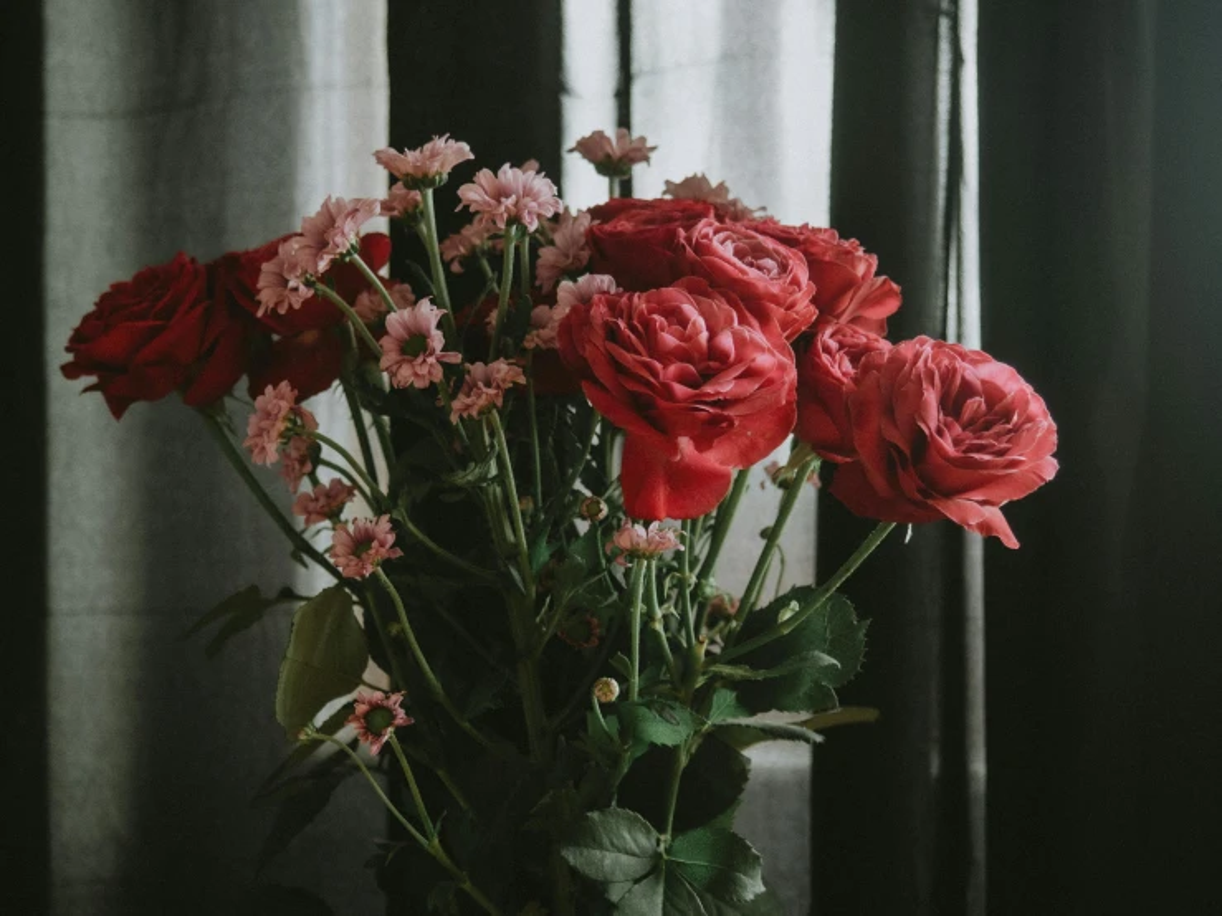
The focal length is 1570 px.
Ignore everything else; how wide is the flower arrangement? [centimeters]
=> 38.1
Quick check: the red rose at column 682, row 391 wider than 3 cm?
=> Yes
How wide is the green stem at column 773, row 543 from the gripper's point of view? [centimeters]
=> 0.5
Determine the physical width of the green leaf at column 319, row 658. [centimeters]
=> 3.2
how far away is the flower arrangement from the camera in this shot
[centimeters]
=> 63.5
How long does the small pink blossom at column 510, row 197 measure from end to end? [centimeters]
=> 3.8
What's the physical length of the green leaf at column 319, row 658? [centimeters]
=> 6.3
